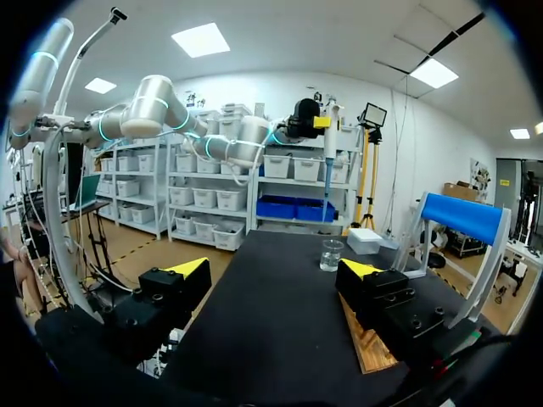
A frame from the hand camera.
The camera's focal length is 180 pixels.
- What's the depth to point (310, 286)? I need it in m.
= 0.42
- What's the depth to point (306, 216)? I need it in m.
= 1.87
- What's the depth to point (131, 255)? I need it in m.
= 1.56
- What's the depth to point (226, 319)? I need it in m.
= 0.28
- What's the depth to point (364, 113)? I need it in m.
= 1.50
- What's the depth to point (134, 121)? I need it in m.
= 0.34
- what is distance of point (363, 165) to the camera
I need it in m.
= 1.70
- Checking: how far is point (134, 121) from point (306, 216)? I need it in m.
= 1.74
